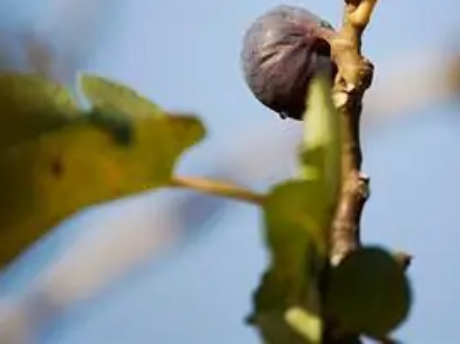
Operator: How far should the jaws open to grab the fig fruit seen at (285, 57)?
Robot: 0.038 meters
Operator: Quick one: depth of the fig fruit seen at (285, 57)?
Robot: 0.786 meters
